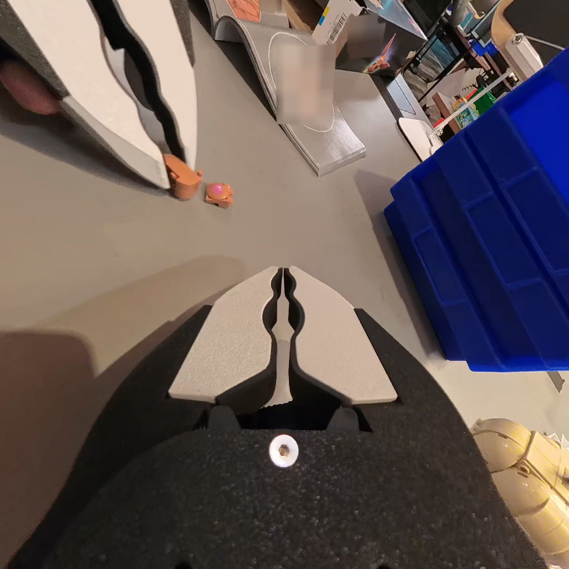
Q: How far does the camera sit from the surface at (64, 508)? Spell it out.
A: Four centimetres
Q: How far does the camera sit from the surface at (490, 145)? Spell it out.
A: Nineteen centimetres
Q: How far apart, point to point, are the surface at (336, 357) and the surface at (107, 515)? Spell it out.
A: Six centimetres
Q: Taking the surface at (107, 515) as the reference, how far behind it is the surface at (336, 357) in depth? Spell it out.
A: Three centimetres
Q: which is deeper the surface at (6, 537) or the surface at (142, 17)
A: The surface at (142, 17)
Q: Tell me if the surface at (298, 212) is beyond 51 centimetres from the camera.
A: No
